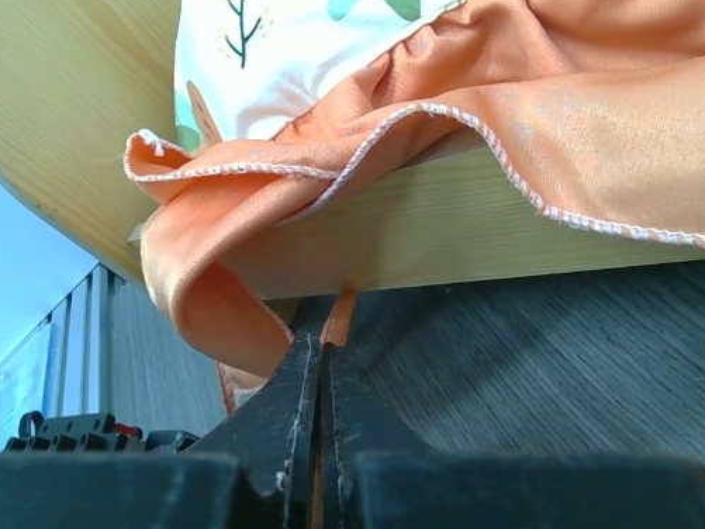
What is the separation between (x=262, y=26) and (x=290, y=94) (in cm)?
2.2

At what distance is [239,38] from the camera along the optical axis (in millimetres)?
191

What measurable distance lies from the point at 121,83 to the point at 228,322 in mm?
150

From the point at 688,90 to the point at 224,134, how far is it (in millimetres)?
145

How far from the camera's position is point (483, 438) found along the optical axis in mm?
215

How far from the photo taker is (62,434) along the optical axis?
20.6 cm

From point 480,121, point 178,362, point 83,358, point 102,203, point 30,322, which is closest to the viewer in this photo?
point 480,121

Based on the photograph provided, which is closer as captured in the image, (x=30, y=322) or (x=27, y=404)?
(x=27, y=404)

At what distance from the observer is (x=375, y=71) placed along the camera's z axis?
166 millimetres

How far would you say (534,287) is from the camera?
240mm

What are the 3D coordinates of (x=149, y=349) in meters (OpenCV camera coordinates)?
(-0.141, 0.059, 0.415)

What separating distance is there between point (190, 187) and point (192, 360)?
0.727ft

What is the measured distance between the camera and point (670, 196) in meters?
0.107

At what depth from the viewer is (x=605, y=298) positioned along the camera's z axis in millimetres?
218

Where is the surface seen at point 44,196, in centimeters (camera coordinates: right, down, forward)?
(-12.1, -2.7, 23.5)

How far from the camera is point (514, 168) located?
125 mm

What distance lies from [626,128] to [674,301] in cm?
10.8

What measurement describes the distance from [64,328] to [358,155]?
19.16 inches

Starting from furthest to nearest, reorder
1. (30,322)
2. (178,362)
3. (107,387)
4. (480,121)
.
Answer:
(30,322)
(107,387)
(178,362)
(480,121)

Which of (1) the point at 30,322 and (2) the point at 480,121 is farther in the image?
(1) the point at 30,322

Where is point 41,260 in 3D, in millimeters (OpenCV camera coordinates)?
(-293, -3, 559)

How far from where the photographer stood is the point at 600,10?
135 millimetres

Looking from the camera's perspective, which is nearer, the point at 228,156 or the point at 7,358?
the point at 228,156
